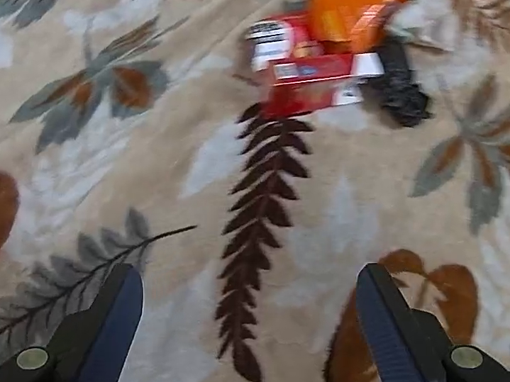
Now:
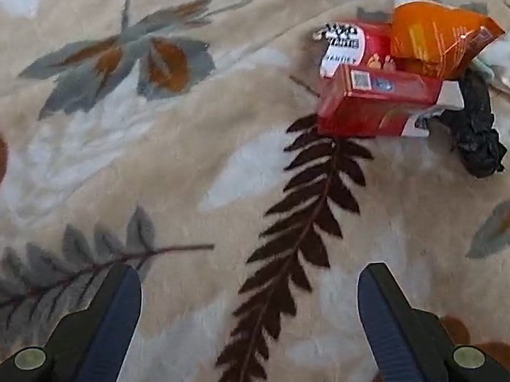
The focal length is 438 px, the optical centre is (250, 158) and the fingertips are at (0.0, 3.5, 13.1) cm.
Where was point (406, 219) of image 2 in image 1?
[351, 175]
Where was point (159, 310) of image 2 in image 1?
[162, 285]
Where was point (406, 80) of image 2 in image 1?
[326, 62]
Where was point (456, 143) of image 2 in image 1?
[384, 102]
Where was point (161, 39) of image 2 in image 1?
[121, 66]
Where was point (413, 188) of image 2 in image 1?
[353, 148]
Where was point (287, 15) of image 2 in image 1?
[224, 21]
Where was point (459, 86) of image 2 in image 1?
[377, 54]
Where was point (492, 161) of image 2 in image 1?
[418, 112]
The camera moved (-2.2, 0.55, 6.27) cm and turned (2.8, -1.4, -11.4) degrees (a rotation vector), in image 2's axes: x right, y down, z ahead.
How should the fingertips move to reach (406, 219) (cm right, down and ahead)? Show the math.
Same point in image 1: (351, 175)
Lens distortion: too large to triangulate
Estimated depth ≈ 27.7 cm
Right of the camera ≈ 10.4 cm
Down from the camera ≈ 4.1 cm
From the fingertips = (right, down, depth) - fingertips = (10.4, 4.1, 27.7) - (0.0, 3.5, 13.1) = (10.4, 0.6, 14.6) cm
Would closing now pinch that exact spot? no
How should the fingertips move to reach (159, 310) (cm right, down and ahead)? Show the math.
Same point in image 1: (162, 285)
Lens distortion: too large to triangulate
Estimated depth ≈ 23.3 cm
Right of the camera ≈ -5.1 cm
Down from the camera ≈ 8.6 cm
From the fingertips = (right, down, depth) - fingertips = (-5.1, 8.6, 23.3) - (0.0, 3.5, 13.1) = (-5.1, 5.1, 10.2) cm
Would closing now pinch that exact spot? no
